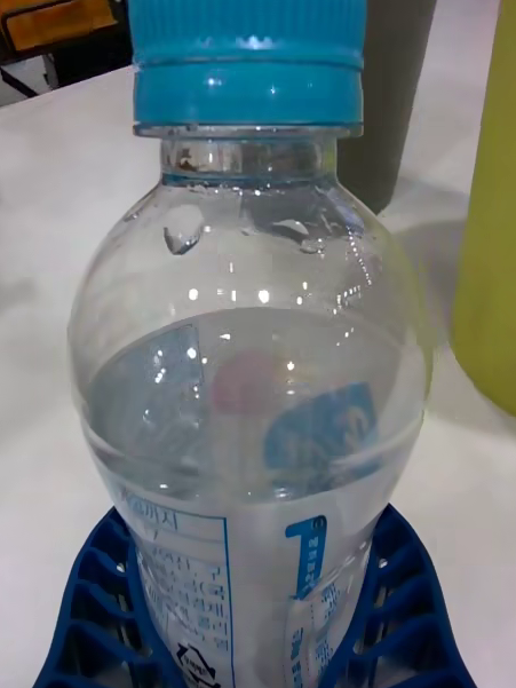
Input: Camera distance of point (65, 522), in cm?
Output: 27.0cm
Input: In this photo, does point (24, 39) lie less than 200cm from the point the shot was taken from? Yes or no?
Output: yes
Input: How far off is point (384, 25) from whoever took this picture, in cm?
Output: 30.5cm
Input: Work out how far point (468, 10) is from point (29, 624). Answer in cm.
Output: 107.7cm
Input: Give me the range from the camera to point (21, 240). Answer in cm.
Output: 49.0cm
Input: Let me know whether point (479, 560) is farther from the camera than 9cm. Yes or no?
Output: yes
